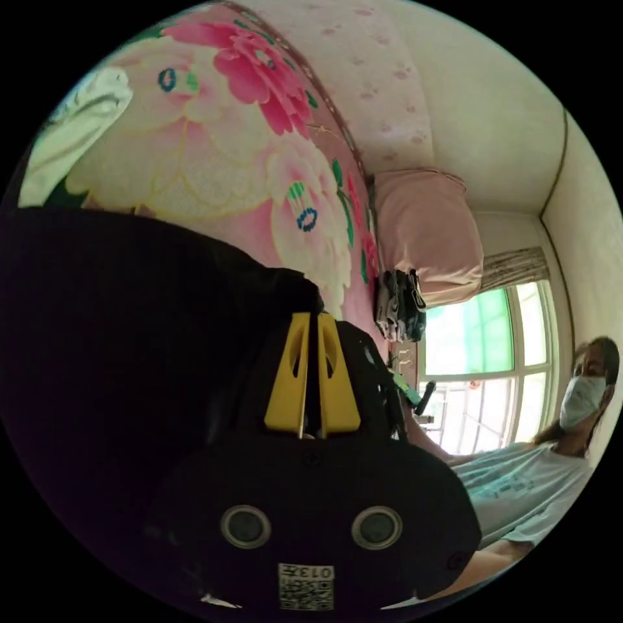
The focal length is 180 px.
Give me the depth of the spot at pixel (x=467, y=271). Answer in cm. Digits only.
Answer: 100.5
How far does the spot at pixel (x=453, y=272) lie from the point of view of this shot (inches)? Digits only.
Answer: 41.1
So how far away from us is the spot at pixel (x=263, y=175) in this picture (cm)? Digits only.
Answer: 20.7
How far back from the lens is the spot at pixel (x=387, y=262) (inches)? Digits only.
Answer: 45.6
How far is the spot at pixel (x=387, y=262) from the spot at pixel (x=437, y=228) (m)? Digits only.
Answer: 0.500
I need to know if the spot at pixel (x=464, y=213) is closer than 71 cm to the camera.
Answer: No.
